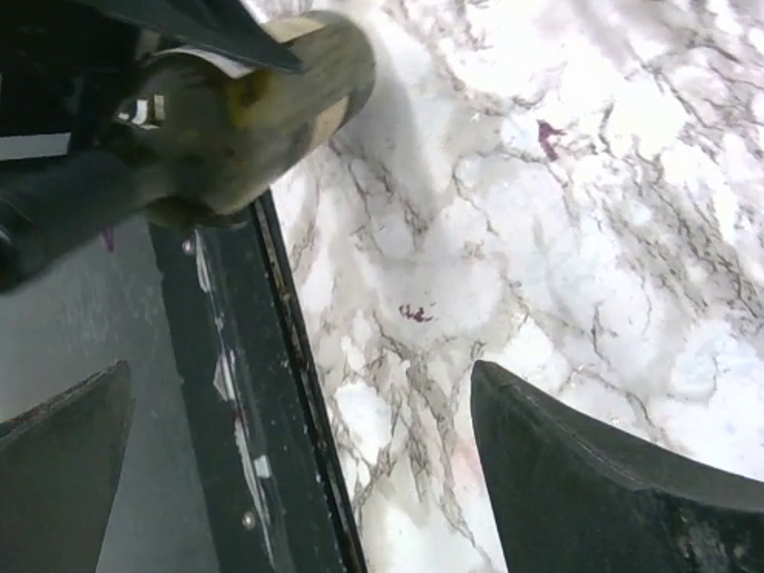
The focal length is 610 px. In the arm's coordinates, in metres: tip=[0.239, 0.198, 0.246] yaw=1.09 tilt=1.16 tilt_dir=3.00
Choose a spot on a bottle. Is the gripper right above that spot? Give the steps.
Bottle: at (210, 132)
Going straight down, the gripper lands at: (572, 390)
Error right in the picture ≈ -0.072 m
Error up in the picture ≈ 0.099 m
Picture right, in the arm's axes = (cos(yaw), sin(yaw)) = (cos(1.09), sin(1.09)) = (0.462, 0.887)
Picture up, in the arm's axes = (-sin(yaw), cos(yaw)) = (-0.887, 0.462)
Move = error right × picture right + error up × picture up = -0.072 × (0.462, 0.887) + 0.099 × (-0.887, 0.462) = (-0.121, -0.018) m
Target = tip + move = (0.239, 0.198) + (-0.121, -0.018) = (0.118, 0.180) m
Distance to move = √((-0.121)² + (-0.018)²) = 0.122 m
Lined up (within 0.02 m)? 0.122 ≥ 0.02, so no
